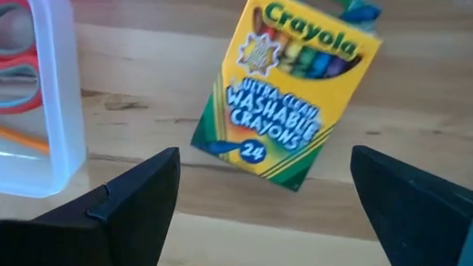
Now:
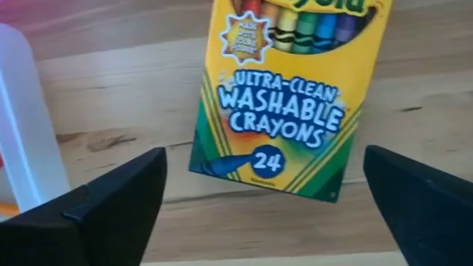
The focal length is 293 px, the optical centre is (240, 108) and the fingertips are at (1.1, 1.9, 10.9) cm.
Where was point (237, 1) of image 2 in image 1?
[258, 24]
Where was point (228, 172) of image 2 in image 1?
[221, 152]
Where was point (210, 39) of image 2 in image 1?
[230, 48]
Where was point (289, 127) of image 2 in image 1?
[275, 129]
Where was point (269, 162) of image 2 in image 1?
[253, 152]
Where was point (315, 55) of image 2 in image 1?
[307, 81]
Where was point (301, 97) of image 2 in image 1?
[290, 110]
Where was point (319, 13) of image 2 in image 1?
[318, 51]
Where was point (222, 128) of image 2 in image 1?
[224, 118]
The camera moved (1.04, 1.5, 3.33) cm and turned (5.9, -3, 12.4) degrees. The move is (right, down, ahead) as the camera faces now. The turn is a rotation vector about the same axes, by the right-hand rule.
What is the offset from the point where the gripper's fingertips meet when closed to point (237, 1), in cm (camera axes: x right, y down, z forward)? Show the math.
In image 1: (258, 24)
Lens distortion: small
Without the rotation = (258, 24) rotated by (-5.9, 3, -12.4) degrees = (258, 52)
Disparity in y = 52 - 1 = 51 px
Pixels from centre = 52 - 108 = -56 px
Depth = (focal length * move down - pixels from centre * move ahead) / disparity = (293 * 1.5 - (-56) * 3.33) / 51 = (439.5 - (-186.48)) / 51 = 625.98 / 51 = 12.3 cm
Right of the camera = (x - centre x) * depth / focal length = (237 - 240) * 12.3 / 293 = -0.1 cm
Down from the camera = (y - centre y) * depth / focal length = (1 - 108) * 12.3 / 293 = -4.5 cm
From the fingertips = (right, down, depth) - fingertips = (-0.1, -4.5, 12.3) - (1.1, 1.9, 10.9) = (-1.2, -6.4, 1.4) cm
Between the fingers? no
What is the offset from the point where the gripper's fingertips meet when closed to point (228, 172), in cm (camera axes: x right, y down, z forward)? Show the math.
In image 1: (221, 152)
Lens distortion: small
Without the rotation = (221, 152) rotated by (-5.9, 3, -12.4) degrees = (249, 185)
Disparity in x = 249 - 228 = 21 px
Pixels from centre = 249 - 240 = 9 px
Depth = (focal length * move right - pixels from centre * move ahead) / disparity = (293 * 1.04 - 9 * 3.33) / 21 = (304.72 - 29.97) / 21 = 274.75 / 21 = 13.1 cm
Right of the camera = (x - centre x) * depth / focal length = (228 - 240) * 13.1 / 293 = -0.5 cm
Down from the camera = (y - centre y) * depth / focal length = (172 - 108) * 13.1 / 293 = 2.9 cm
From the fingertips = (right, down, depth) - fingertips = (-0.5, 2.9, 13.1) - (1.1, 1.9, 10.9) = (-1.6, 1.0, 2.2) cm
Between the fingers? no
